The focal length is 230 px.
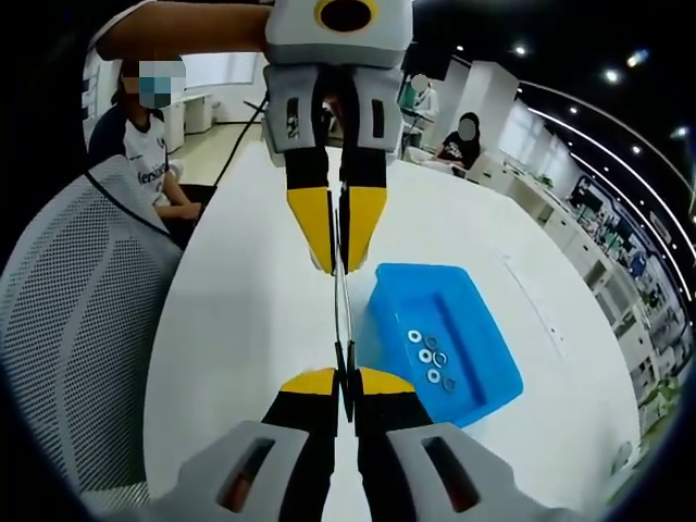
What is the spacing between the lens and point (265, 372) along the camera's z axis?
0.565 ft

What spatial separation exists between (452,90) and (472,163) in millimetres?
2611

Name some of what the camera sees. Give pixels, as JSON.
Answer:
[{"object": "tweezers", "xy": [339, 310]}]

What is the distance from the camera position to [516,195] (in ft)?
7.892

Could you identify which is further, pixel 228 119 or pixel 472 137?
pixel 228 119

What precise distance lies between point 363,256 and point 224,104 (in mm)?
4633

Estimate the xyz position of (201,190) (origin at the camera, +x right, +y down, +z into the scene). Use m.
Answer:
(-0.581, -0.295, 0.729)

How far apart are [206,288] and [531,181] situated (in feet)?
12.359

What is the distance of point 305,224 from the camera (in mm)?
113

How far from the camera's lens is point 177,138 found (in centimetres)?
216.9

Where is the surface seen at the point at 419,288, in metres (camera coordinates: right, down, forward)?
(0.081, 0.027, 0.263)

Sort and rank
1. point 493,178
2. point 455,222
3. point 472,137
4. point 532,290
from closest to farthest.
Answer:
1. point 532,290
2. point 455,222
3. point 472,137
4. point 493,178

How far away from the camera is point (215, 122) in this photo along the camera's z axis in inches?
123.80

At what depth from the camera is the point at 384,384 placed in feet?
0.283

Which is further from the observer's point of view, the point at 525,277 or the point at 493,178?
the point at 493,178

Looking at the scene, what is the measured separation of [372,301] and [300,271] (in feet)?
0.298

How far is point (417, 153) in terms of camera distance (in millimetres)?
1984

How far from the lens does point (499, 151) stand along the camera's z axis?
11.283 feet
